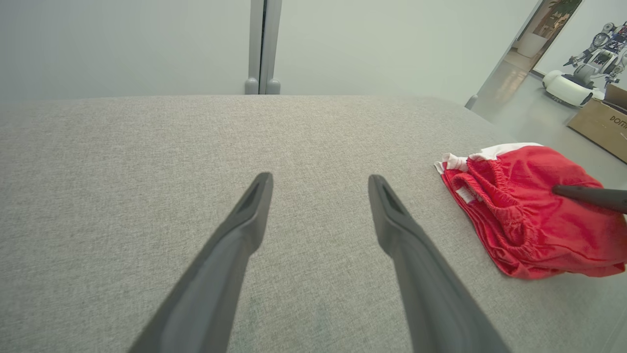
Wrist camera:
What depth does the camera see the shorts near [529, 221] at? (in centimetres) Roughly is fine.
About 24 cm.
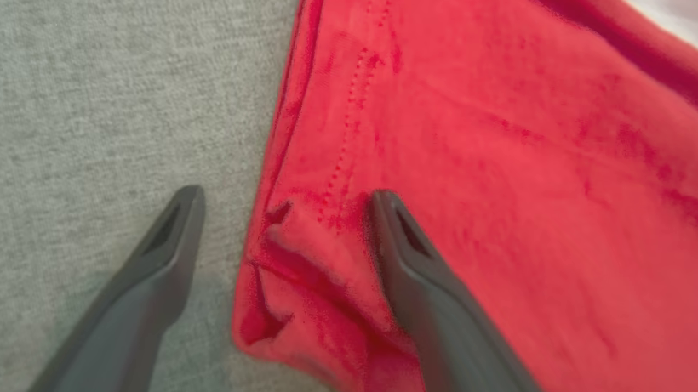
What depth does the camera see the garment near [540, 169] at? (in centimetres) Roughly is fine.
About 12 cm.
